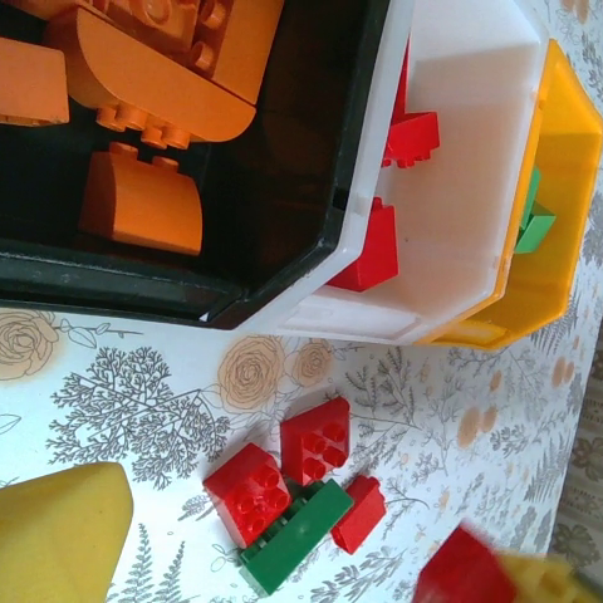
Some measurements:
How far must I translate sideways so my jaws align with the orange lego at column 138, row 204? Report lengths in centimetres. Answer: left by 7.6 cm
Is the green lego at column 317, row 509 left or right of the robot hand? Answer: left
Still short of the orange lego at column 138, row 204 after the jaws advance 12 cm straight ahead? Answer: no
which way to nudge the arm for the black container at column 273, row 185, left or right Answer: left
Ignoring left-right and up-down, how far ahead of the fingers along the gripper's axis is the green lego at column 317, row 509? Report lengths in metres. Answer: approximately 0.121 m
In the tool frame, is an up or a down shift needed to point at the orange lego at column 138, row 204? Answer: up
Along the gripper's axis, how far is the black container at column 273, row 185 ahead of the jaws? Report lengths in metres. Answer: approximately 0.110 m
